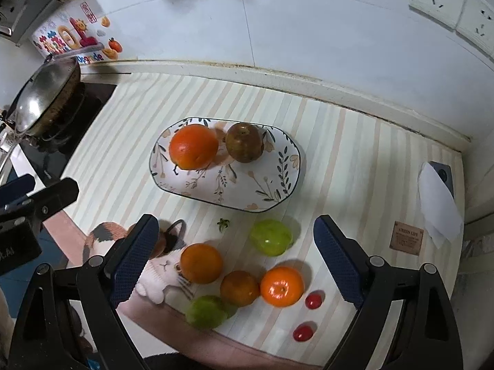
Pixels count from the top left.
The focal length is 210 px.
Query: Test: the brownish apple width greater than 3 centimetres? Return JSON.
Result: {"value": true}
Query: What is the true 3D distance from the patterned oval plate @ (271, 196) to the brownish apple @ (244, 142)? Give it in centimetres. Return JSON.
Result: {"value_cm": 9.6}
